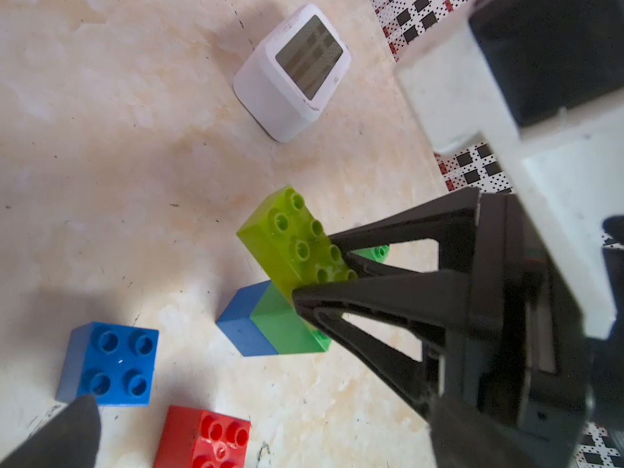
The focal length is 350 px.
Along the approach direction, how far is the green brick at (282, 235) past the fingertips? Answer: Looks like 0.079 m.
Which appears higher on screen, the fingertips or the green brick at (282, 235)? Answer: The green brick at (282, 235) is higher in the 2D image.
